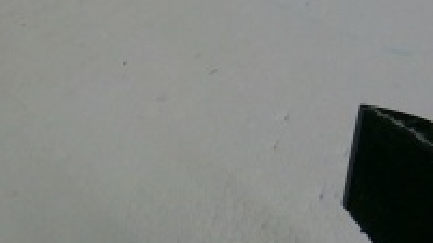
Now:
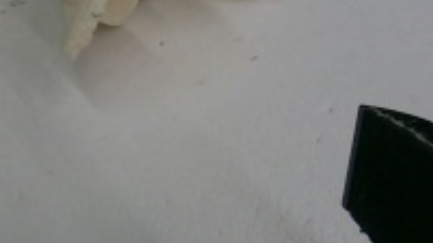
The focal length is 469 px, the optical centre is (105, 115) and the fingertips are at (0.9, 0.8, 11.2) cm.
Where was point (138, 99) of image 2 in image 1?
[103, 118]
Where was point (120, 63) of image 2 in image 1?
[85, 84]
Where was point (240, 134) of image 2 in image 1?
[199, 146]
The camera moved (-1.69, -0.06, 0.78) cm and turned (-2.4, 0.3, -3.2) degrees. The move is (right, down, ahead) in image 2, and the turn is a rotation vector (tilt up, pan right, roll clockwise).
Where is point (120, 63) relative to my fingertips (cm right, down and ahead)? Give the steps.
Match in image 1: (85, 84)
Lens distortion: small
With the camera's turn undone = (85, 84) rotated by (2.4, -0.3, 3.2) degrees = (85, 63)
Shift in x = 85 - 120 = -35 px
Pixels from centre = 85 - 105 = -20 px
Depth = (focal length · move right - pixels from centre · move ahead) / shift = (469 · (-1.69) - (-20) · 0.78) / (-35) = (-792.61 - (-15.6)) / (-35) = -777.01 / (-35) = 22.2 cm
Right of the camera = (x - centre x) · depth / focal length = (120 - 105) · 22.2 / 469 = 0.7 cm
Down from the camera = (y - centre y) · depth / focal length = (63 - 115) · 22.2 / 469 = -2.5 cm
From the fingertips = (right, down, depth) - fingertips = (0.7, -2.5, 22.2) - (0.9, 0.8, 11.2) = (-0.2, -3.3, 11.0) cm
Is that point where the fingertips would close? no
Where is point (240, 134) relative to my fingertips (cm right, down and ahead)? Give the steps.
Match in image 1: (199, 146)
Lens distortion: small
With the camera's turn undone = (199, 146) rotated by (2.4, -0.3, 3.2) degrees = (195, 131)
Shift in x = 195 - 240 = -45 px
Pixels from centre = 195 - 105 = 90 px
Depth = (focal length · move right - pixels from centre · move ahead) / shift = (469 · (-1.69) - 90 · 0.78) / (-45) = (-792.61 - 70.2) / (-45) = -862.81 / (-45) = 19.2 cm
Right of the camera = (x - centre x) · depth / focal length = (240 - 105) · 19.2 / 469 = 5.5 cm
Down from the camera = (y - centre y) · depth / focal length = (134 - 115) · 19.2 / 469 = 0.8 cm
From the fingertips = (right, down, depth) - fingertips = (5.5, 0.8, 19.2) - (0.9, 0.8, 11.2) = (4.6, 0.0, 8.0) cm
Is that point where the fingertips would close? no
